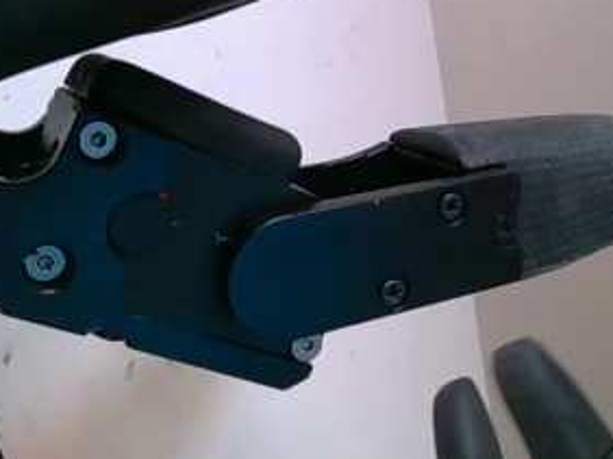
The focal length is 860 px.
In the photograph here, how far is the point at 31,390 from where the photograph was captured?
20.3cm

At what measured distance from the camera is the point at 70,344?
8.48 inches

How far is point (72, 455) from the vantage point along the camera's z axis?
21.6 cm

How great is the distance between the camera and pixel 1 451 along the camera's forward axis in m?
0.194
